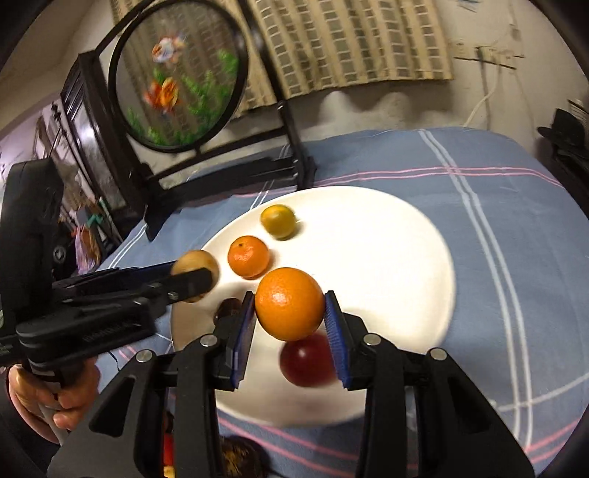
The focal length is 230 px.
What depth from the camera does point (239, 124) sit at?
949 mm

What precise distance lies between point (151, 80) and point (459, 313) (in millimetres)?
509

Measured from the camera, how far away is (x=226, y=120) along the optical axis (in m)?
0.306

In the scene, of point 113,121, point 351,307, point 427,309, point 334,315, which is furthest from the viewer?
point 113,121

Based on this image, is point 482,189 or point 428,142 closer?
point 482,189

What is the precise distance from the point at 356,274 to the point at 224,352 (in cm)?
15.1

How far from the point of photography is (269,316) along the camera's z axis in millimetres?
102

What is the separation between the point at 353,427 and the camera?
0.343 feet

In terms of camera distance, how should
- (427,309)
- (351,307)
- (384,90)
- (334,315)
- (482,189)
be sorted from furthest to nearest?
(384,90), (482,189), (351,307), (427,309), (334,315)

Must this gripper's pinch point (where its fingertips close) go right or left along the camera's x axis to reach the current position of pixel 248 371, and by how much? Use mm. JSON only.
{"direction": "left", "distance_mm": 35}

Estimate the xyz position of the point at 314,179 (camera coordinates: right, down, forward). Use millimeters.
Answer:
(36, -96, 348)

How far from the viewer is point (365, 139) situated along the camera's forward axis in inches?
15.76

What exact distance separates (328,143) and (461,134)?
0.932ft

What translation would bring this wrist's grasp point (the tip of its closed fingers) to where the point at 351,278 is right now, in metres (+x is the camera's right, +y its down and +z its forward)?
(0.052, -0.002, 0.067)

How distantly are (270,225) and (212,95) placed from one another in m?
0.230

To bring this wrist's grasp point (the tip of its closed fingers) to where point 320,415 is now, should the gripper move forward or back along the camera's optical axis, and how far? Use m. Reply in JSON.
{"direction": "back", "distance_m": 0.032}

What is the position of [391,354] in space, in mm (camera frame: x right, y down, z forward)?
(34, 39, 65)

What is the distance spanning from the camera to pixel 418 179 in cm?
25.5

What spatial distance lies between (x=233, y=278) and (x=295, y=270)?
0.142m

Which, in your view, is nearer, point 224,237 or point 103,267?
point 224,237

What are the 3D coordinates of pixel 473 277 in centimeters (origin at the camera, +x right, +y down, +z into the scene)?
(15.2, 3.2, 14.3)

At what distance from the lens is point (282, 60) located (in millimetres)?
618

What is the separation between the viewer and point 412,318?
13.9 cm

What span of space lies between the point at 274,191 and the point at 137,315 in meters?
0.323

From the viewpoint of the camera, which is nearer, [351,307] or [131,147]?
[351,307]

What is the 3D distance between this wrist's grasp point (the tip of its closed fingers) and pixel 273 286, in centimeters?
2.8

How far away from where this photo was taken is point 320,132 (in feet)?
2.972
